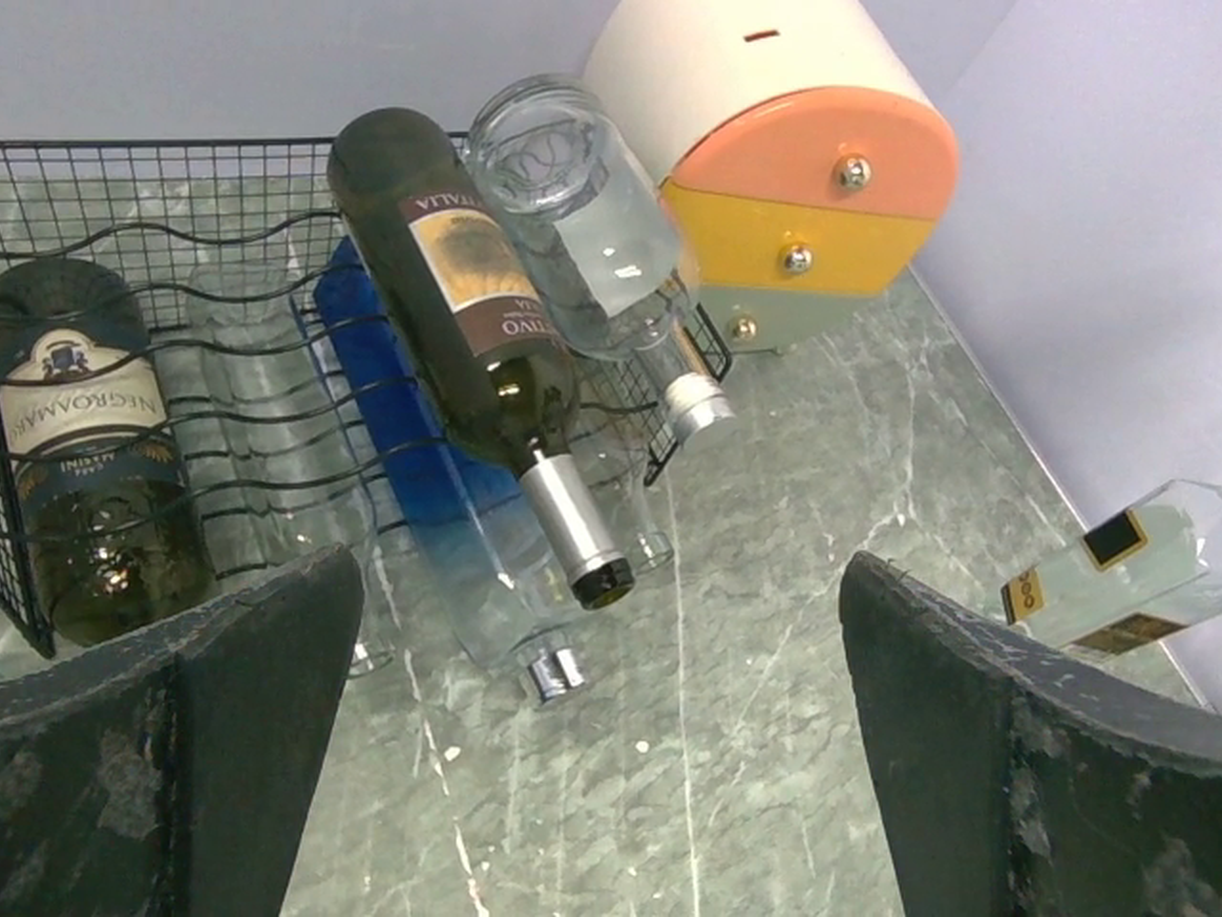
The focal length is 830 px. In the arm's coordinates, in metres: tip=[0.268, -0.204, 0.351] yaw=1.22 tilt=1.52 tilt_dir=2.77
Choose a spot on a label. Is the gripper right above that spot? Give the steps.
Label: pixel (474, 262)
Spot straight below the gripper: (374, 874)
Error right in the picture ~ -0.020 m (measured in the arm's xy plane; from this camera angle, the point appears right of the landing spot)
Error up in the picture ~ 0.244 m
Picture right, in the arm's axes = (cos(yaw), sin(yaw)) = (cos(1.22), sin(1.22)) = (0.344, 0.939)
Picture up, in the arm's axes = (-sin(yaw), cos(yaw)) = (-0.939, 0.344)
Move = error right * picture right + error up * picture up = -0.020 * (0.344, 0.939) + 0.244 * (-0.939, 0.344) = (-0.236, 0.065) m
New position = tip + move = (0.268, -0.204) + (-0.236, 0.065) = (0.032, -0.139) m
Length of the move = sqrt((-0.236)**2 + 0.065**2) = 0.245 m
Lined up (within 0.02 m)? 0.245 >= 0.02, so no
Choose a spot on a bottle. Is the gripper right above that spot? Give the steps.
Bottle: pixel (107, 514)
Spot straight below the gripper: (374, 874)
Error right in the picture ~ -0.156 m
Error up in the picture ~ 0.128 m
Picture right, in the arm's axes = (cos(yaw), sin(yaw)) = (cos(1.22), sin(1.22)) = (0.344, 0.939)
Picture up, in the arm's axes = (-sin(yaw), cos(yaw)) = (-0.939, 0.344)
Move = error right * picture right + error up * picture up = -0.156 * (0.344, 0.939) + 0.128 * (-0.939, 0.344) = (-0.174, -0.102) m
New position = tip + move = (0.268, -0.204) + (-0.174, -0.102) = (0.094, -0.306) m
Length of the move = sqrt((-0.174)**2 + (-0.102)**2) = 0.202 m
Lined up (within 0.02 m)? 0.202 >= 0.02, so no
